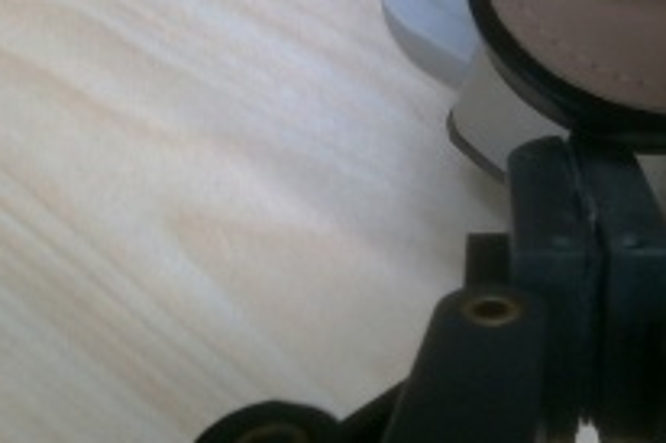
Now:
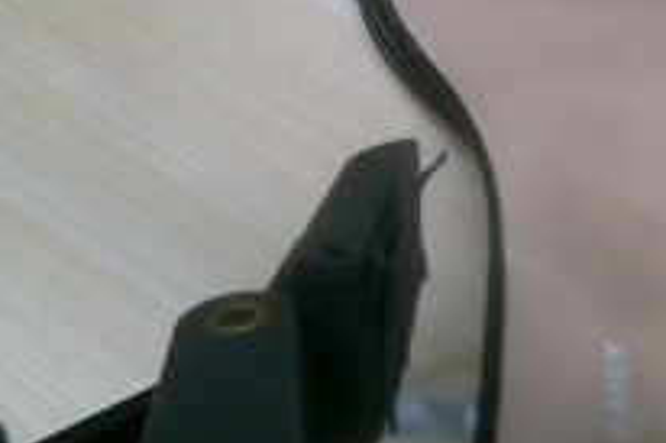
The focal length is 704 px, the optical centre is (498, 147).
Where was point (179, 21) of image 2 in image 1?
out of view
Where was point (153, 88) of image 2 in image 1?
out of view
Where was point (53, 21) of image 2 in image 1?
out of view
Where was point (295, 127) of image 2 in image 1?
out of view
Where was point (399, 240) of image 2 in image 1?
on the gripper
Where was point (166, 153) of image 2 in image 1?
out of view
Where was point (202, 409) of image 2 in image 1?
on the gripper
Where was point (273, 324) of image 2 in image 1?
on the gripper
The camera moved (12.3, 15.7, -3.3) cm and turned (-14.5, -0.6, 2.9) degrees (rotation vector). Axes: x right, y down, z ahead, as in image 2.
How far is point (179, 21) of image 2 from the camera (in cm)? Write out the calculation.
Match in image 1: out of view, so can't triangulate
Depth by eye ≈ 17.7 cm
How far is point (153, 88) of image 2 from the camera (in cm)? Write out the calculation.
Match in image 1: out of view, so can't triangulate
Depth by eye ≈ 17.5 cm
